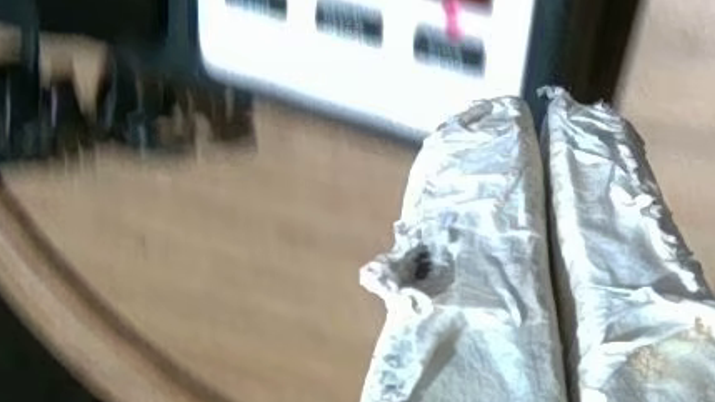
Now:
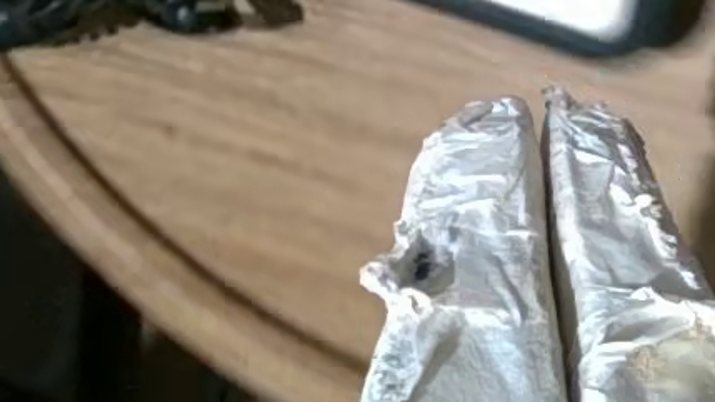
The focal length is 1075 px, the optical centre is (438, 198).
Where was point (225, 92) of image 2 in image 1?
[190, 204]
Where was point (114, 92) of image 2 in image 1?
[91, 205]
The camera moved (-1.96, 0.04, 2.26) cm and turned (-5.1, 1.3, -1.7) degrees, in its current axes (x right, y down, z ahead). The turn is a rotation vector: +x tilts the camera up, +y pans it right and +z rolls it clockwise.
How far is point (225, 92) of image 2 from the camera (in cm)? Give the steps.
Match in image 1: (190, 204)
Lens distortion: small
Corrected for the turn = (190, 204) rotated by (5.1, -1.3, 1.7) degrees = (165, 100)
Disparity in x = 165 - 225 = -60 px
Pixels from centre = 165 - 438 = -273 px
Depth = (focal length · move right - pixels from centre · move ahead) / disparity = (1075 · (-1.96) - (-273) · 2.26) / (-60) = (-2107 - (-616.98)) / (-60) = -1490.02 / (-60) = 24.8 cm
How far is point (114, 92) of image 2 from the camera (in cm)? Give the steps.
Match in image 1: (91, 205)
Lens distortion: small
Corrected for the turn = (91, 205) rotated by (5.1, -1.3, 1.7) degrees = (64, 98)
Disparity in x = 64 - 114 = -50 px
Pixels from centre = 64 - 438 = -374 px
Depth = (focal length · move right - pixels from centre · move ahead) / disparity = (1075 · (-1.96) - (-374) · 2.26) / (-50) = (-2107 - (-845.24)) / (-50) = -1261.76 / (-50) = 25.2 cm
